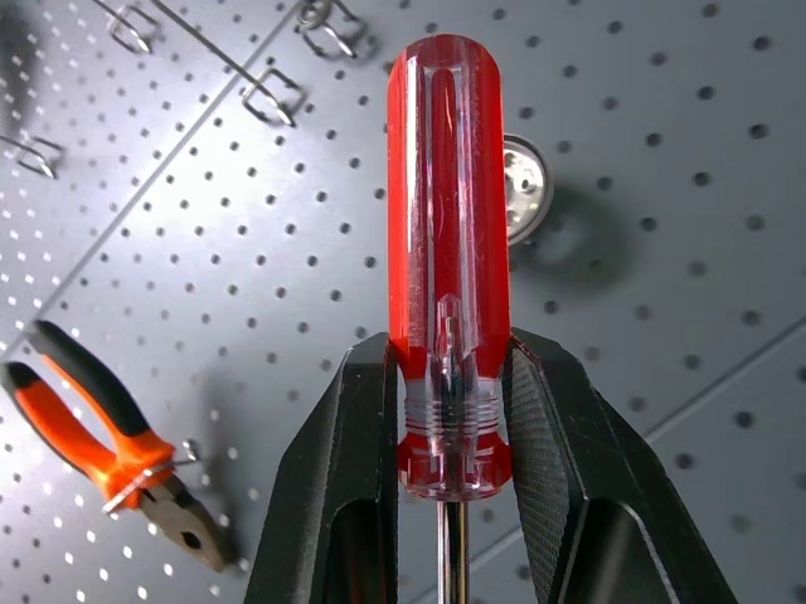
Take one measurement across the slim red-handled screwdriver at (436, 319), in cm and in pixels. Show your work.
True span ≈ 2.3 cm
Endpoints: (390, 321), (508, 317)
Apparent span = √((508 - 390)² + (321 - 317)²) = 118 px
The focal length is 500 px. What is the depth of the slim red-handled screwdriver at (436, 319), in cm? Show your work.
Depth = focal length × true span / apparent span = 500 × 2.3 / 118 = 9.7 cm
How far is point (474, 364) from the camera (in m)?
0.091
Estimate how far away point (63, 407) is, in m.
0.252
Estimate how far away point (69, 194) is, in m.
0.339
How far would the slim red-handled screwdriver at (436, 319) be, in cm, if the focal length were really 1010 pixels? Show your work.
Depth = focal length × true span / apparent span = 1010 × 2.3 / 118 = 19.7 cm
